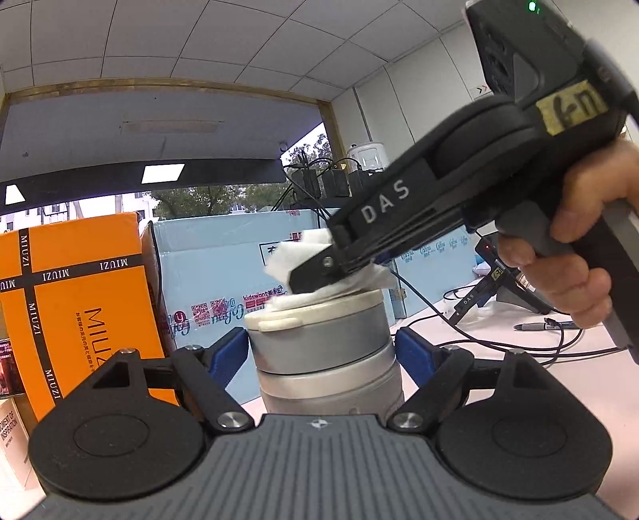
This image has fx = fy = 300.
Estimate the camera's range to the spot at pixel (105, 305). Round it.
29 centimeters.

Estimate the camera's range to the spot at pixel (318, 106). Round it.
314 centimeters.

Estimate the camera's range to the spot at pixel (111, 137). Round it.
248 centimeters.

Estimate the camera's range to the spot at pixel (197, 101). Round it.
248 centimeters.

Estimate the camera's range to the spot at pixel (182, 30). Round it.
147 centimeters.

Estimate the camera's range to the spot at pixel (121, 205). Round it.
313 centimeters.

